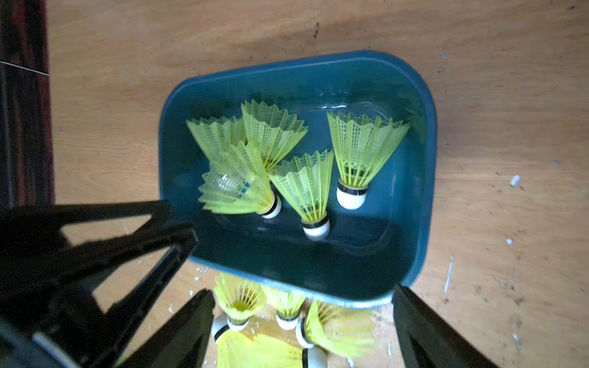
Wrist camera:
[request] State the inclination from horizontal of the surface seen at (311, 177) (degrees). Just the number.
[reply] 36
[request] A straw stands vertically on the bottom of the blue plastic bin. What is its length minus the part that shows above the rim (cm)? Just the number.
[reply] 6.1
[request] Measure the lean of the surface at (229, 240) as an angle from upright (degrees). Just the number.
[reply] 9
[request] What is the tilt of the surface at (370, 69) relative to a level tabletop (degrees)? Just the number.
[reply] 81
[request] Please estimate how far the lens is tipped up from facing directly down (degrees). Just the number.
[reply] 23
